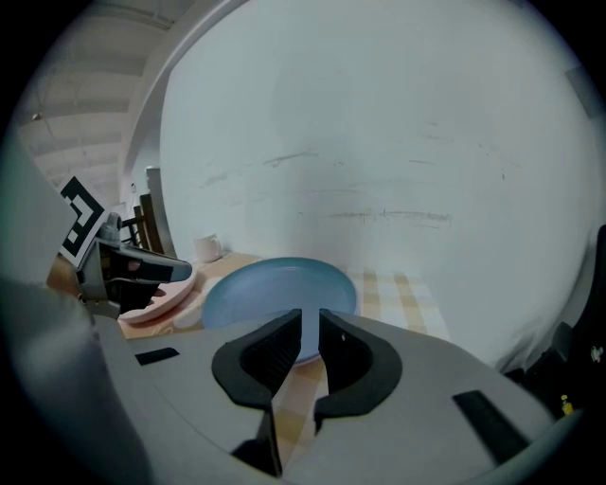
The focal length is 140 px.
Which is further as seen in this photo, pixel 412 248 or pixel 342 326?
pixel 412 248

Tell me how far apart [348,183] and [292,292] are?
0.265 metres

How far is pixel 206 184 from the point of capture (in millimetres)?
484

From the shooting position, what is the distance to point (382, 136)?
0.247 m

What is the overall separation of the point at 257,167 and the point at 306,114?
198 mm

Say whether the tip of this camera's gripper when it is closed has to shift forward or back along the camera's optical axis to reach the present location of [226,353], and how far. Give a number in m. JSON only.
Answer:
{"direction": "back", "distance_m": 0.057}

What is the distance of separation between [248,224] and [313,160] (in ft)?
0.946

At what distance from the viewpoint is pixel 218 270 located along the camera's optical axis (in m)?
0.383

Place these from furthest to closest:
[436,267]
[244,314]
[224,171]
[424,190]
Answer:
[224,171] > [436,267] > [424,190] > [244,314]

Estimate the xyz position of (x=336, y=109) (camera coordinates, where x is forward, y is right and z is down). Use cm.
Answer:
(25.9, 6.3, -30.4)

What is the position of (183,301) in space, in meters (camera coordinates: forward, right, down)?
(0.244, -0.282, 0.137)

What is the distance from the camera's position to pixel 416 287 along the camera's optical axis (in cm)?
25.0

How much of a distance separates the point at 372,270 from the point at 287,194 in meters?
0.294

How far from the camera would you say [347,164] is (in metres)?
0.293

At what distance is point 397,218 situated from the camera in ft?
0.940

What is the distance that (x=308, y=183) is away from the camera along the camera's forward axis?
1.113 feet

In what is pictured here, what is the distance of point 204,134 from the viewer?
0.418m

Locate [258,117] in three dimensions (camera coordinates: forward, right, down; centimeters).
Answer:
(32.8, -15.0, -35.8)

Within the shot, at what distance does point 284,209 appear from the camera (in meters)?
0.385

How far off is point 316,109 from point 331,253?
0.365 metres

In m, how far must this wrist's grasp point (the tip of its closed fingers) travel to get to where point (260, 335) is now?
0.045

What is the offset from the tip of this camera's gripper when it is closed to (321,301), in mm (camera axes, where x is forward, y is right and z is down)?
(135, 28, 55)

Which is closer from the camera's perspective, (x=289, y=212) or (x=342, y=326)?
(x=342, y=326)

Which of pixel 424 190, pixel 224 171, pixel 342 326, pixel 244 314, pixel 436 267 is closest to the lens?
pixel 342 326

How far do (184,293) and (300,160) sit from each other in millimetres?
406

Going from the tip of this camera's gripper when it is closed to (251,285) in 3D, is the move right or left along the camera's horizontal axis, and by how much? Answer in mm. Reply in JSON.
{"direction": "left", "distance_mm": 115}

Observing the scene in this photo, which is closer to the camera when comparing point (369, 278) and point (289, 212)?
point (369, 278)
